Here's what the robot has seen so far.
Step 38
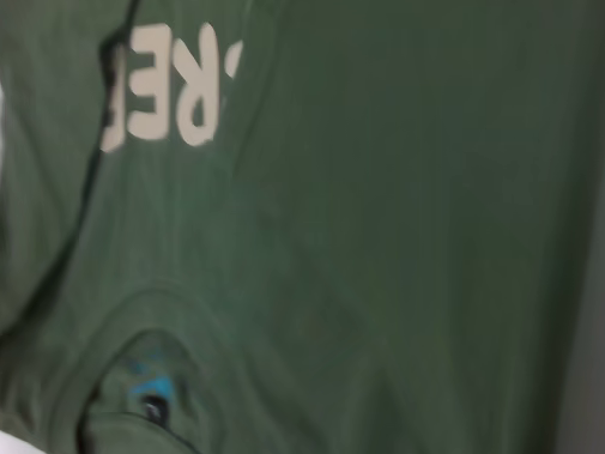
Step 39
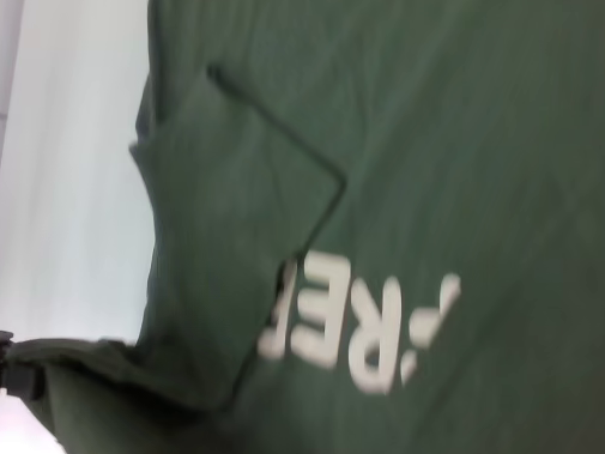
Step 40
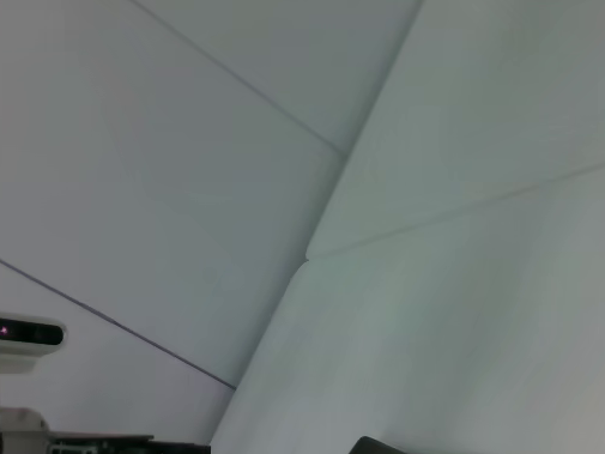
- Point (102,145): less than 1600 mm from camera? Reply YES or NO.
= YES
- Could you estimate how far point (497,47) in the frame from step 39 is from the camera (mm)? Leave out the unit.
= 312
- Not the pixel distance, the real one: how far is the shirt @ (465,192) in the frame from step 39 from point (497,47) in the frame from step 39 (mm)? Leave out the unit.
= 63
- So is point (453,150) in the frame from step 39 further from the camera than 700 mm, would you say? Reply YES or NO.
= NO
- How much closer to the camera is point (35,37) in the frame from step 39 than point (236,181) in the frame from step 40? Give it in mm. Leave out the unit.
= 206
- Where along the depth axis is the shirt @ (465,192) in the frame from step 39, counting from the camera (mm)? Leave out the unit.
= 315
